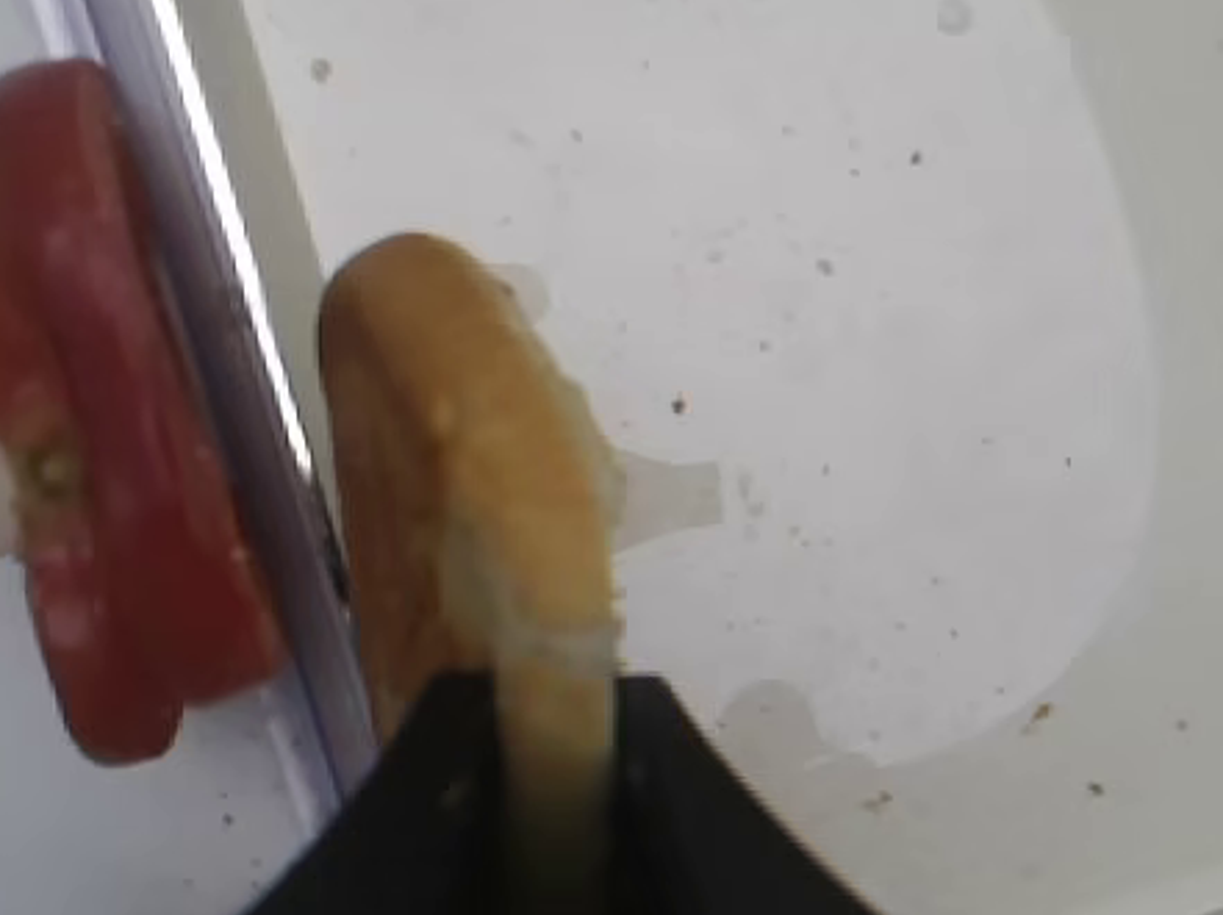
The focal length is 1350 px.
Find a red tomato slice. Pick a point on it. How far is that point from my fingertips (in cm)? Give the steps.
Where the fingertips would meet: at (552, 773), depth ~ 12.1 cm
Red tomato slice: at (189, 591), depth ~ 17.2 cm
Forward = object depth - fingertip depth = 17.2 - 12.1 = 5.1 cm
Right of the fingertips ~ -4.6 cm
Down from the fingertips ~ -1.1 cm
Total distance = sqrt(forward**2 + right**2 + down**2) = sqrt(5.1**2 + (-4.6)**2 + (-1.1)**2) = 7.0 cm
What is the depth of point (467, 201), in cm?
23.2
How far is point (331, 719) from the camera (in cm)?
24.2
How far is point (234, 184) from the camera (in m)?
0.228
